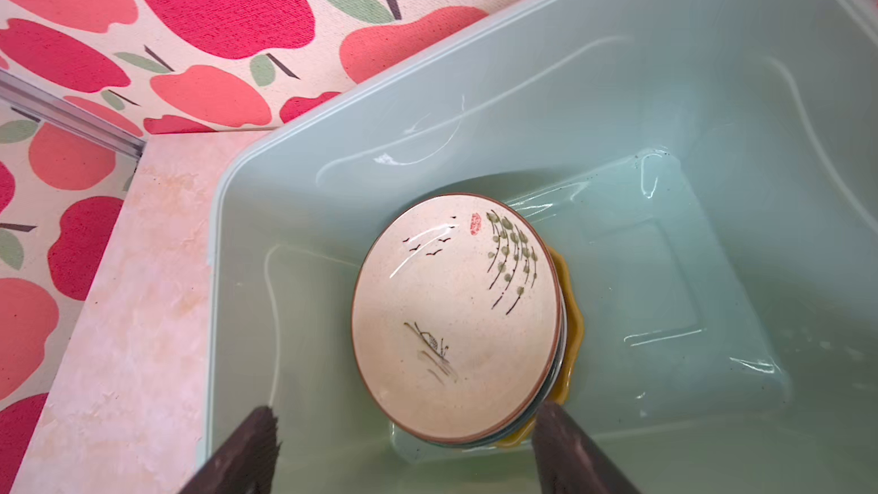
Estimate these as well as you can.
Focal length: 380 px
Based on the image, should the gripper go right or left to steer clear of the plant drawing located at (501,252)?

Left.

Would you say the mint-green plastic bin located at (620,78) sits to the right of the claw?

Yes.

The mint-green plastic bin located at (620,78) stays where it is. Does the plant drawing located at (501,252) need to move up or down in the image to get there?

Up.

